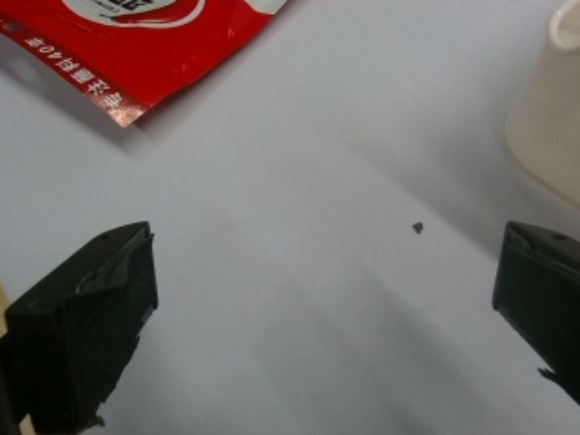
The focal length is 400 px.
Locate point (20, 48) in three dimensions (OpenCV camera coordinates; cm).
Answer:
(-14.0, -8.8, 20.4)

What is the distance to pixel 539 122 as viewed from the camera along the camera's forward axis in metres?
0.133

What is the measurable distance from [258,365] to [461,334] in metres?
0.067

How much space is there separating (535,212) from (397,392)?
0.283 feet

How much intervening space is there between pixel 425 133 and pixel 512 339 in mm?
88

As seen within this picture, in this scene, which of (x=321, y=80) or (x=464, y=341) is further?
(x=321, y=80)

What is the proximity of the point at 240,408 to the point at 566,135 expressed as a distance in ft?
0.445

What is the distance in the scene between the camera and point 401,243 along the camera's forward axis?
0.473ft

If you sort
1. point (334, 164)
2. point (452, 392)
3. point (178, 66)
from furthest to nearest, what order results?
point (178, 66)
point (334, 164)
point (452, 392)

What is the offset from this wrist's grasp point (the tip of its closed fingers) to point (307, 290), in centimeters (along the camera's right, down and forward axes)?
(-0.3, 1.9, 2.5)

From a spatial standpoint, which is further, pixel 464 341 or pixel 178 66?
pixel 178 66

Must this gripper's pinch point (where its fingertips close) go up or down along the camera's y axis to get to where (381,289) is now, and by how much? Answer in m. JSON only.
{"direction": "down", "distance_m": 0.018}

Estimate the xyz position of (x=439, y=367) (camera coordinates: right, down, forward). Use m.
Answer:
(0.047, 0.047, 0.123)

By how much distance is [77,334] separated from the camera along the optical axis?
6.3 cm

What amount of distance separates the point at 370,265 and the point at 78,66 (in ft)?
0.509

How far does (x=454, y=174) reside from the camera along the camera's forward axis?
15.8cm

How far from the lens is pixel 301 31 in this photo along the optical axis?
0.205m

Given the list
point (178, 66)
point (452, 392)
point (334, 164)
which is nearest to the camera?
point (452, 392)

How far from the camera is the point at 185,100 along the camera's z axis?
183mm

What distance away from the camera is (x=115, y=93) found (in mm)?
170

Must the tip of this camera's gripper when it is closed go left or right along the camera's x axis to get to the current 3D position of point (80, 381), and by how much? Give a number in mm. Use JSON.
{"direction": "left", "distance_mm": 43}

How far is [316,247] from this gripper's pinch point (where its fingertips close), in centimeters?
3.3

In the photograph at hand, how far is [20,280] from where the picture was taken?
14.1cm

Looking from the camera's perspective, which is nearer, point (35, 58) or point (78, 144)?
point (78, 144)

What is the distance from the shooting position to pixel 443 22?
8.12 inches

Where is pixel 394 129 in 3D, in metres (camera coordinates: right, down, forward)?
(0.045, -0.038, 0.171)

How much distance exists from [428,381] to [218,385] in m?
0.065
